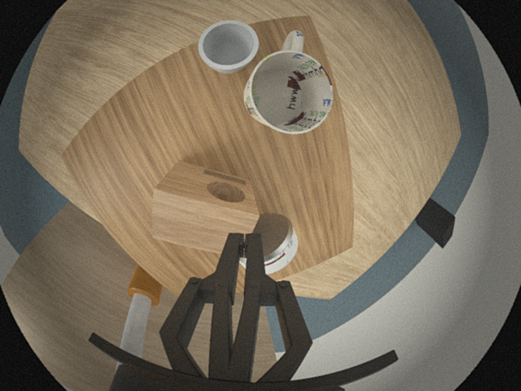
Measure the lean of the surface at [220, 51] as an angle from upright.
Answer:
~90 degrees
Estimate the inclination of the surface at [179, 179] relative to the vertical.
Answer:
~0 degrees
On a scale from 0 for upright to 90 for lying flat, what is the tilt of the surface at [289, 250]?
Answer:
~50 degrees
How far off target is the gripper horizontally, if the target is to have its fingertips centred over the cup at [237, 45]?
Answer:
~16.0 cm
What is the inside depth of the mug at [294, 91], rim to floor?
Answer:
~6.6 cm
